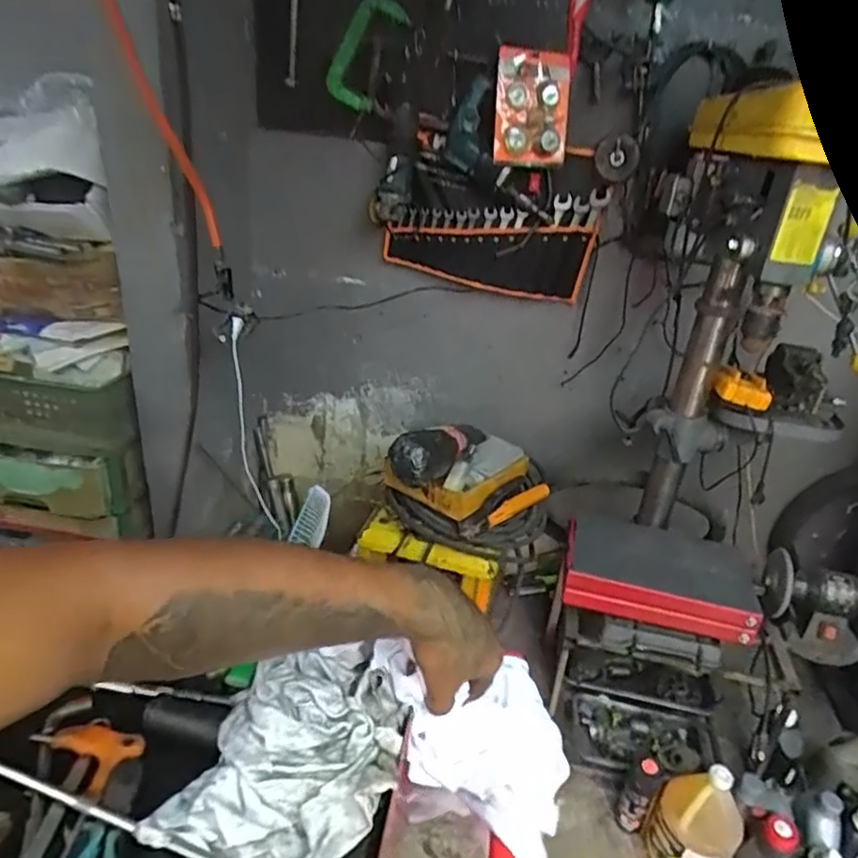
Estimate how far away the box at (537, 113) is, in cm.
132.2
